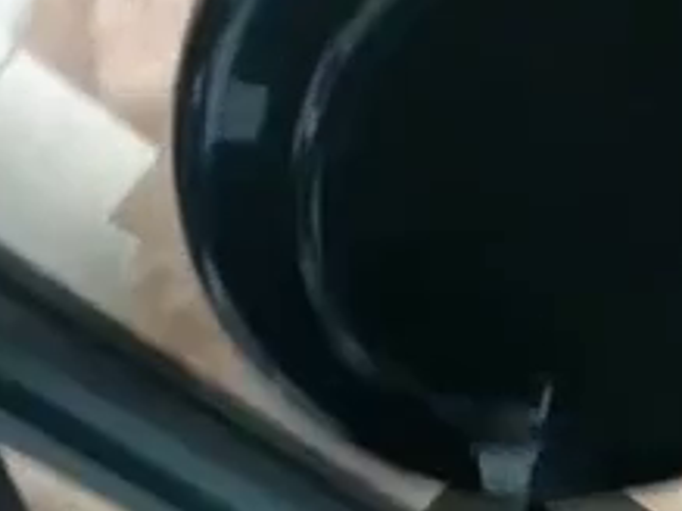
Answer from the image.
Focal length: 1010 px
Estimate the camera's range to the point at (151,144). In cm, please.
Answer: Approx. 16.4 cm
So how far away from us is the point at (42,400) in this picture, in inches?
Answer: Approx. 6.5 in
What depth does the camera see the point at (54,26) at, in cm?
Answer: Approx. 15.4 cm
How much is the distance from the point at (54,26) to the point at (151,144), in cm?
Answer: Approx. 2.2 cm
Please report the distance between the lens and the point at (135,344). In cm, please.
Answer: Approx. 18.0 cm
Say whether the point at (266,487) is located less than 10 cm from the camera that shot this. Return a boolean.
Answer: False
